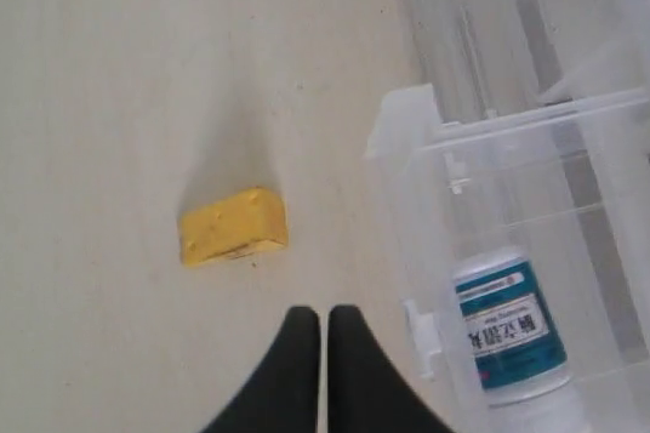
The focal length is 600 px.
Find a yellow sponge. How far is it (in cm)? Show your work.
Pixel: (244, 224)
Opposite edges: (180, 236), (284, 215)
Span in pixels = √((284 - 180)² + (236 - 215)²) = 106 px
True span ≈ 7.0 cm
Depth = focal length × true span / span in pixels = 600 × 7.0 / 106 = 39.6 cm
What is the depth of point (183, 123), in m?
0.43
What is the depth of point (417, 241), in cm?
22.3
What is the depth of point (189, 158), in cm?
41.9
